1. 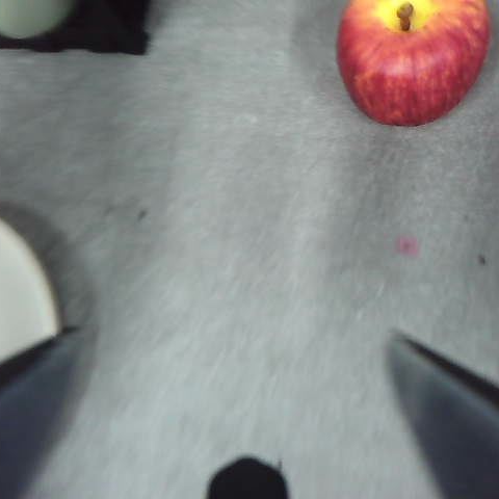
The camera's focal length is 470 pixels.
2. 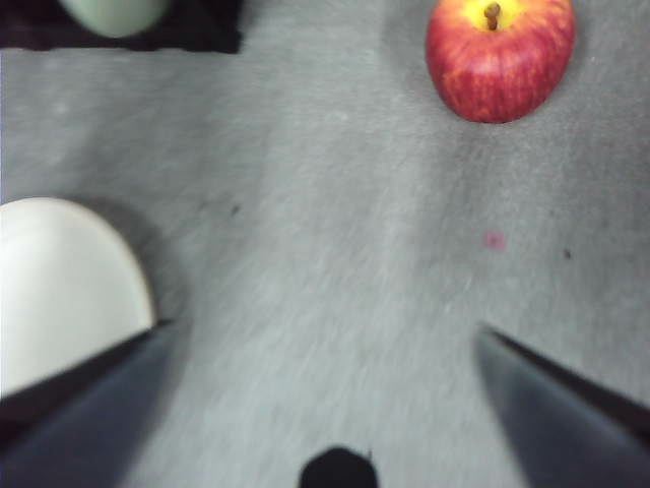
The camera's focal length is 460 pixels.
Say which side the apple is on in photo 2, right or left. right
